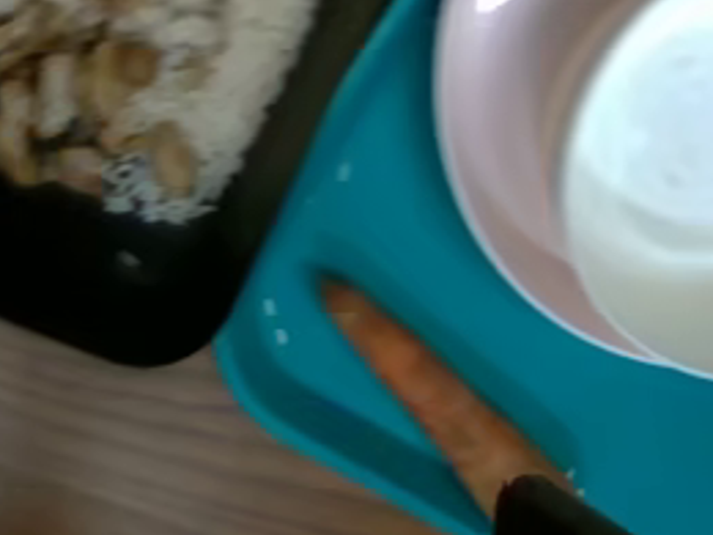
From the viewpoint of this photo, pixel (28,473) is 29.2 centimetres away.
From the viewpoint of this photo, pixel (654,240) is 29.9 centimetres away.
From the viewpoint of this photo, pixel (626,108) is 28.3 centimetres away.
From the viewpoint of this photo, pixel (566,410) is 31.9 centimetres away.
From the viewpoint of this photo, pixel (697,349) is 28.0 centimetres away.
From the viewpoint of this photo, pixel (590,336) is 28.2 centimetres away.
